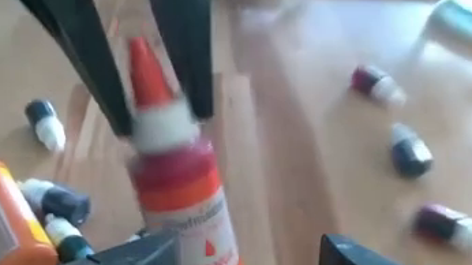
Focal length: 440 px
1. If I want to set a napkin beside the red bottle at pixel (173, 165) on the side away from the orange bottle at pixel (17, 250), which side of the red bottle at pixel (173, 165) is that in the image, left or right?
right
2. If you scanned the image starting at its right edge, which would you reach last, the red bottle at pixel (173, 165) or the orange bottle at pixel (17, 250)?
the orange bottle
